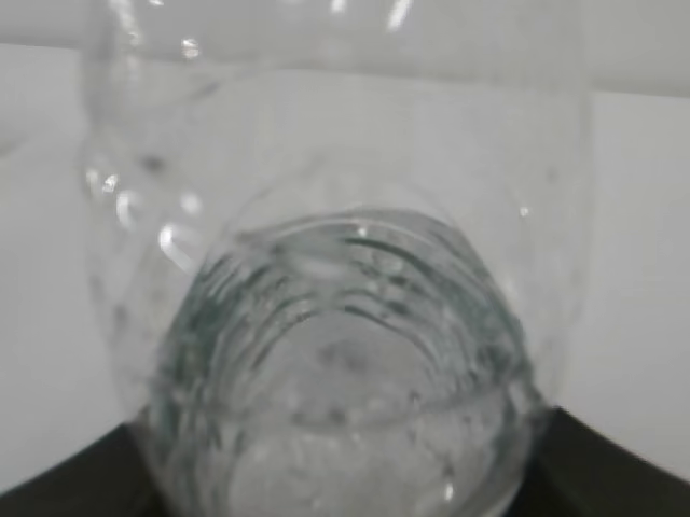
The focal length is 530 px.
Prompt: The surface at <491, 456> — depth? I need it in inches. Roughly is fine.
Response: 3 inches

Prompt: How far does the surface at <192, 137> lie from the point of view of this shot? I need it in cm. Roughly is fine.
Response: 34 centimetres

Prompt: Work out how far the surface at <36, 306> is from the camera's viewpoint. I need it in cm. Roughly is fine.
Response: 23 centimetres

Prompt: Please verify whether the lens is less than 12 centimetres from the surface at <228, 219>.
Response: No

